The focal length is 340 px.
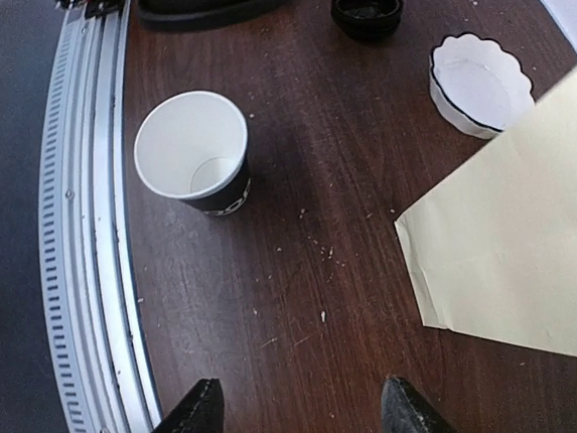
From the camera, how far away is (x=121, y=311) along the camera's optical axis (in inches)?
12.52

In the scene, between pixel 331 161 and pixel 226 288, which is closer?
pixel 226 288

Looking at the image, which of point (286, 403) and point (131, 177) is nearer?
point (286, 403)

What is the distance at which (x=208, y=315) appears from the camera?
316mm

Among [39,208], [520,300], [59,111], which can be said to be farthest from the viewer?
[59,111]

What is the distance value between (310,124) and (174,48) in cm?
21.3

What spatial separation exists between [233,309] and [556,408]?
15.55 inches

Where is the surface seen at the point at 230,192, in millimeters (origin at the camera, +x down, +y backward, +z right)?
(-19, -272, -47)

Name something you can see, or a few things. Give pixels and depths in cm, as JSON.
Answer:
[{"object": "scalloped white dish", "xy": [479, 83], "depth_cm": 35.8}]

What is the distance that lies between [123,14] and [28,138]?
231 mm

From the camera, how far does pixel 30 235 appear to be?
13.32 inches

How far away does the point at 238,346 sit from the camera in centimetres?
30.8

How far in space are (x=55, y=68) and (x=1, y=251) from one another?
27.3 centimetres

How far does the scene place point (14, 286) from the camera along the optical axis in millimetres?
324

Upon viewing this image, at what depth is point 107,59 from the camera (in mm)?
396

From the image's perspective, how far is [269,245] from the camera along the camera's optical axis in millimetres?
330

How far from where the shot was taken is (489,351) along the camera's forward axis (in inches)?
11.60

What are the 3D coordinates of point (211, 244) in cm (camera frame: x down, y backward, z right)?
(2.7, -33.2, -7.6)
